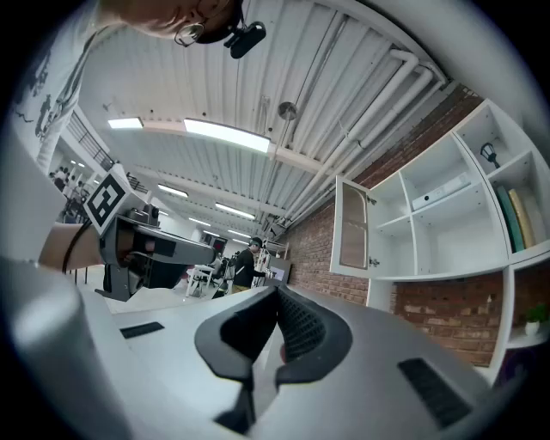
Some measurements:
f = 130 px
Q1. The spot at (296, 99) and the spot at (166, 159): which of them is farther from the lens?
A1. The spot at (166, 159).

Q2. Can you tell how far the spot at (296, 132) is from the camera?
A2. ~1.70 m.

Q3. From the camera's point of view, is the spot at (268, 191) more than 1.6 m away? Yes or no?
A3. Yes.

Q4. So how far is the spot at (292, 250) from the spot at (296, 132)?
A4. ~2.90 m.

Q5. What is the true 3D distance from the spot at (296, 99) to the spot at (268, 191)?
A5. ~2.30 m.

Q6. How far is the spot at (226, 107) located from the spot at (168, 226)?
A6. ~5.96 m.

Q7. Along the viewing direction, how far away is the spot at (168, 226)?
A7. ~5.06 m.

